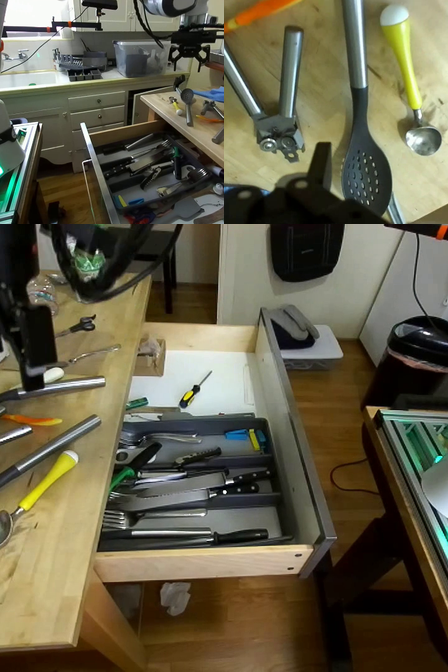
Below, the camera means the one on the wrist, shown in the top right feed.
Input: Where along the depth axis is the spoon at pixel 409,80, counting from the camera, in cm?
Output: 33.1 cm
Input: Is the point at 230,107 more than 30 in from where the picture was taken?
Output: no
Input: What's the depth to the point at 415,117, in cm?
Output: 37.1 cm
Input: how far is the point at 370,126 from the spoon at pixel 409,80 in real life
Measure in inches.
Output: 3.5 in
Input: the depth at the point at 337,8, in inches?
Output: 12.6 in
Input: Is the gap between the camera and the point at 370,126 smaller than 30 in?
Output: yes
